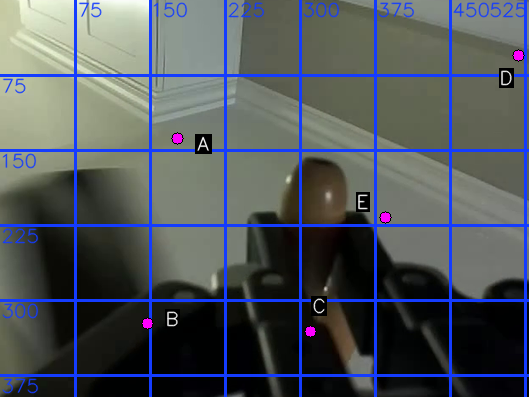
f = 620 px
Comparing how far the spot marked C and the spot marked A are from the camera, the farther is the spot marked A.
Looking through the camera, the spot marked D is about 1442 mm away.
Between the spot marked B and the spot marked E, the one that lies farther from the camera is the spot marked E.
